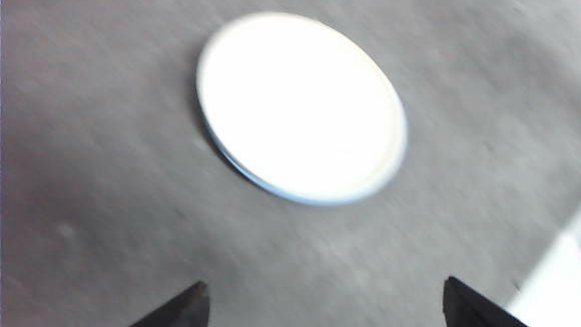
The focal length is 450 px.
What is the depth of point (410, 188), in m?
0.468
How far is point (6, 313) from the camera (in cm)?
30.6
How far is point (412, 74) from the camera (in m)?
0.539
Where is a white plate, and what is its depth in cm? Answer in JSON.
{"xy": [304, 112], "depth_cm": 45.9}
